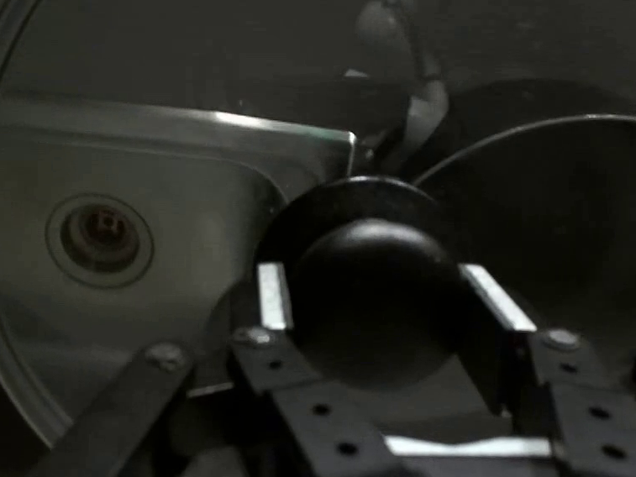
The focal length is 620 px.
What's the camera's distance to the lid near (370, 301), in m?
It's 0.159 m away.
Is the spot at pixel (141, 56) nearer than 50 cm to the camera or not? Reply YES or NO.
YES.
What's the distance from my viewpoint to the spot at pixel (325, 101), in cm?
The spot at pixel (325, 101) sits about 40.3 cm away.
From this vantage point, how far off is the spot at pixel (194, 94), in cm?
Maybe 39.5 cm.
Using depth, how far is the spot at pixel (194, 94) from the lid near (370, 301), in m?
Looks like 0.276 m.
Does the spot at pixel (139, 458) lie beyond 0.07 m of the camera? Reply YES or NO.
YES.
